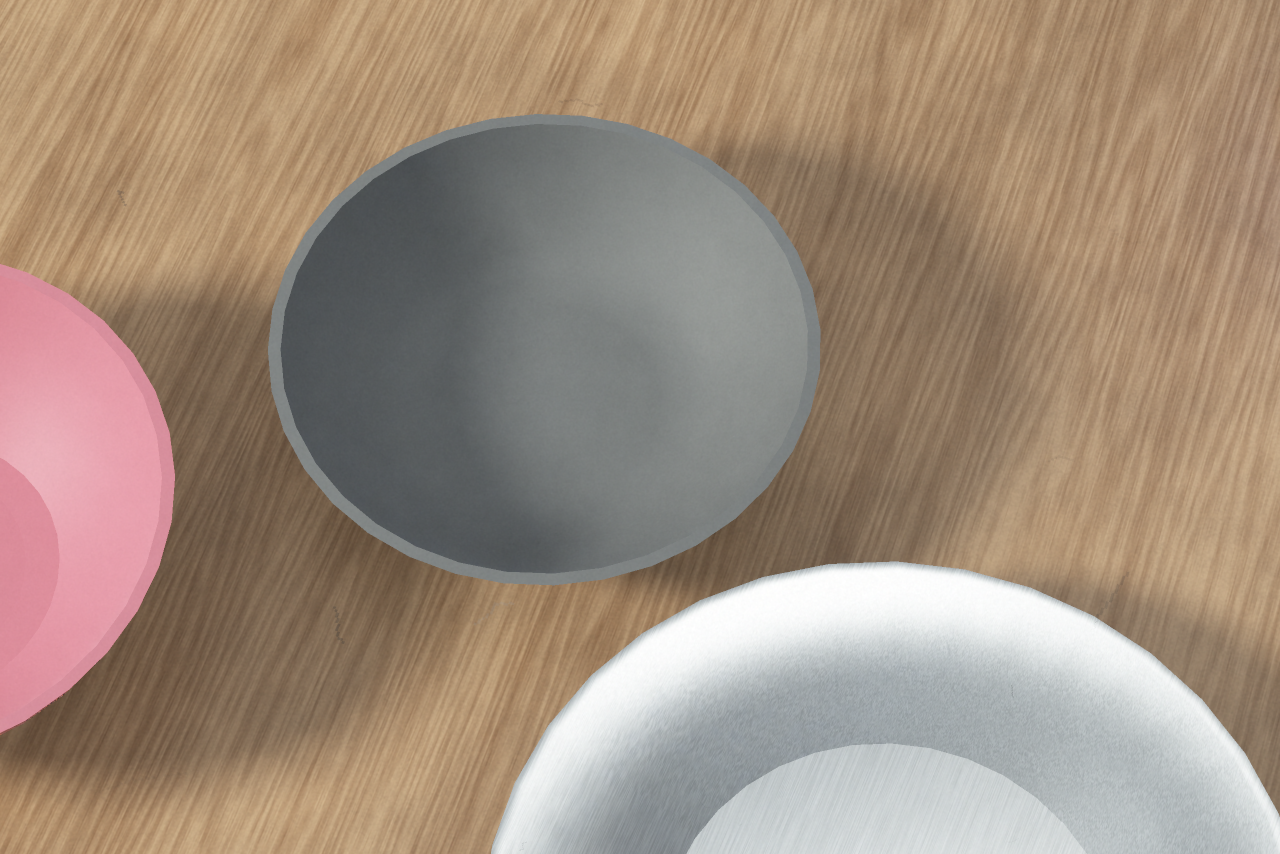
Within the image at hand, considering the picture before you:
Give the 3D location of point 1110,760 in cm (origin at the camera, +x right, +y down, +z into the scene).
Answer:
(10.7, 7.6, 75.0)

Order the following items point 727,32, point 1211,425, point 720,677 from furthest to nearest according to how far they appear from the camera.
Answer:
point 727,32, point 1211,425, point 720,677

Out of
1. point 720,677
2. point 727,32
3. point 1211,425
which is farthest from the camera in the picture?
point 727,32

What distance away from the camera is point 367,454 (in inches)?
31.02

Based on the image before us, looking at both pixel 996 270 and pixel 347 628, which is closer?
pixel 347 628

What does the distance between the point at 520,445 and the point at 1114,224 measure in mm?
163

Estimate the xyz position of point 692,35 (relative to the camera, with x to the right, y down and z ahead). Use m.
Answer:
(0.014, -0.102, 0.866)

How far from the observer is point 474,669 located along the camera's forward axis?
0.773 metres

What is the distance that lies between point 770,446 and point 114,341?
15.5 centimetres

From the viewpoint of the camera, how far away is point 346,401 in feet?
2.604

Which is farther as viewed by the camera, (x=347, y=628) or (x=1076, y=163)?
(x=1076, y=163)

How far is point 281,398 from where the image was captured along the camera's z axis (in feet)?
2.532

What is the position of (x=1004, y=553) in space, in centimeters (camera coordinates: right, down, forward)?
(8.7, 3.0, 78.9)

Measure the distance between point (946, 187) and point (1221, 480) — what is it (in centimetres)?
10.6

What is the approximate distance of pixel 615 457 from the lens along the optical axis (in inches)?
31.38

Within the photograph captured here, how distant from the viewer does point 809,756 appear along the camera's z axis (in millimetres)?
758

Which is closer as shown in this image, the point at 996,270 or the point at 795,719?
the point at 795,719

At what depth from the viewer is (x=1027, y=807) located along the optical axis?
75.2cm

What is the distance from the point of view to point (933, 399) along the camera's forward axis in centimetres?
81.1

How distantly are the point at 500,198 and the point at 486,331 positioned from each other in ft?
0.110

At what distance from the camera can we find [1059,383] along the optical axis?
0.813 m

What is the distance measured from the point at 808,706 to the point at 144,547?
0.156 meters

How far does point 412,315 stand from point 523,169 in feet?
0.149
